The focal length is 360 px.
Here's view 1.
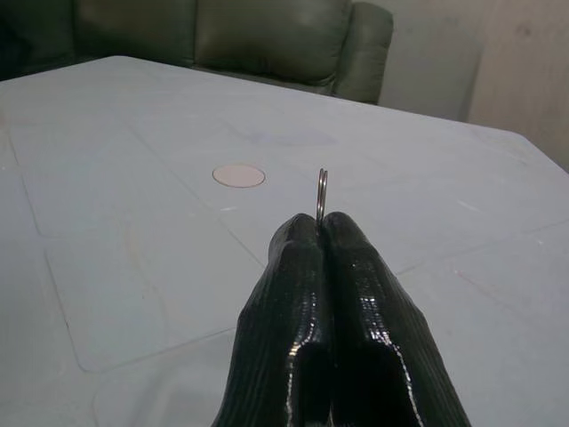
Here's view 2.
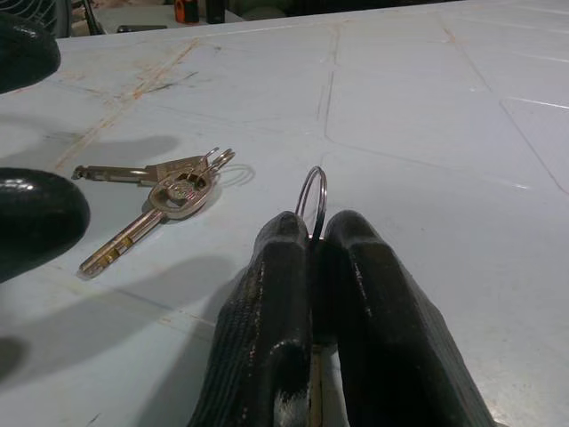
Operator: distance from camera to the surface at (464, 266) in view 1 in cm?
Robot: approx. 23.8 cm
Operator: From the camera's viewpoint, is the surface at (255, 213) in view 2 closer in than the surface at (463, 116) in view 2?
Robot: yes
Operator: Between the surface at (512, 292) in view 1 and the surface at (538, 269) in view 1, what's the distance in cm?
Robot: approx. 4.4 cm
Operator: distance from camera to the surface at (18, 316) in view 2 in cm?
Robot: approx. 10.6 cm
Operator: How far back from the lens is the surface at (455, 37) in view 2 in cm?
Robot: approx. 33.3 cm
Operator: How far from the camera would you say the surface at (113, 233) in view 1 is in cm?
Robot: approx. 22.1 cm
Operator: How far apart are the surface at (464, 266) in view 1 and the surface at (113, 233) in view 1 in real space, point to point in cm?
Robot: approx. 22.8 cm
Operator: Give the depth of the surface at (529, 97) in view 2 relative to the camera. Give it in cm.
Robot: approx. 24.0 cm
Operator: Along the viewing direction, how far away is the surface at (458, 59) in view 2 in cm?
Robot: approx. 29.1 cm
